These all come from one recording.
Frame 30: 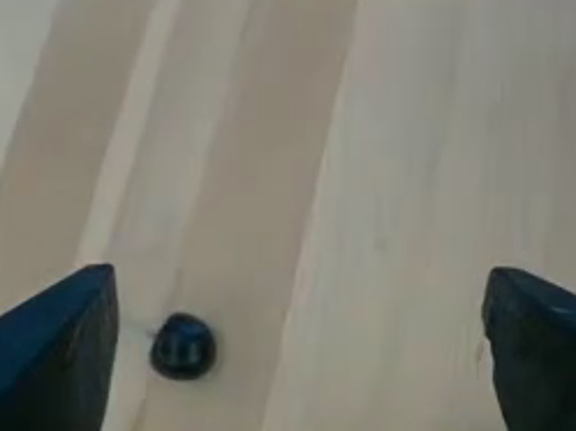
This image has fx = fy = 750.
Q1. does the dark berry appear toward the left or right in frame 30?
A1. Left.

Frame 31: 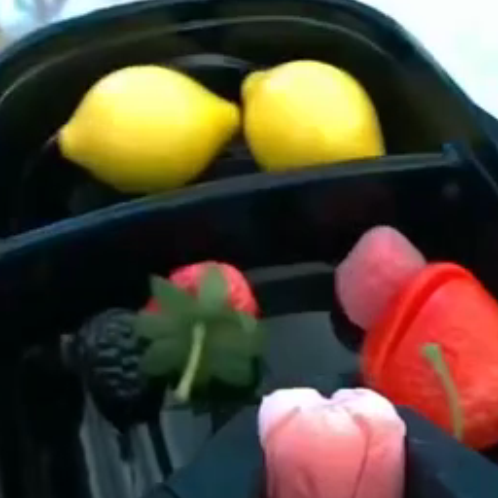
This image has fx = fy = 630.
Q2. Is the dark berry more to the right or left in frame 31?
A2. Left.

